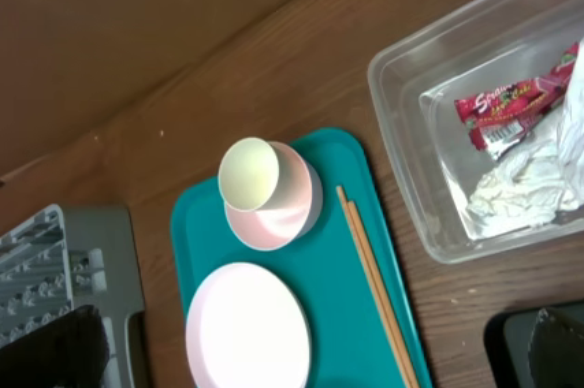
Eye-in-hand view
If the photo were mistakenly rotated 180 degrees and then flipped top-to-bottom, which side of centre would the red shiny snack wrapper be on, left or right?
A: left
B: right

A

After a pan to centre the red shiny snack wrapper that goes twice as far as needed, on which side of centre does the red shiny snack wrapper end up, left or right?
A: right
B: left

B

